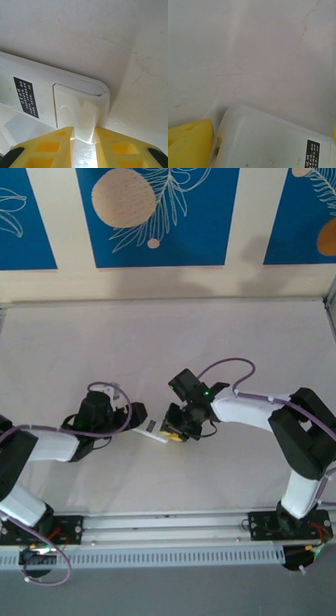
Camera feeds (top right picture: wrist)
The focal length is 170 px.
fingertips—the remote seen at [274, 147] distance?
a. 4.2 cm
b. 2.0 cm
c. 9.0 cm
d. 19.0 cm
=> b
